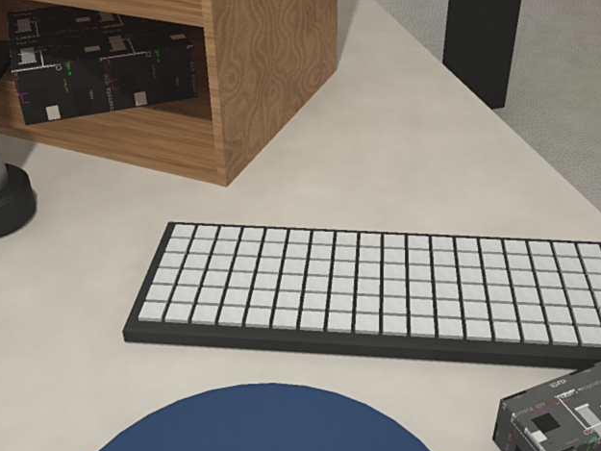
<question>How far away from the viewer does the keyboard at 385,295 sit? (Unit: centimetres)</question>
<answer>53.7 cm</answer>
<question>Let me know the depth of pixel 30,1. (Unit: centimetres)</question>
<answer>102.8 cm</answer>
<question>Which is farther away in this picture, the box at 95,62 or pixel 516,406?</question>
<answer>the box at 95,62</answer>
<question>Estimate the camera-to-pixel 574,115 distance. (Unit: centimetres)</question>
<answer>249.9 cm</answer>
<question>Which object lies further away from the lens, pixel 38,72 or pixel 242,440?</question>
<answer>pixel 38,72</answer>
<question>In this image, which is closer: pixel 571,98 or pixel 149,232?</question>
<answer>pixel 149,232</answer>
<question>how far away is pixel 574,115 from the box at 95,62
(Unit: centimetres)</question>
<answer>209.4 cm</answer>
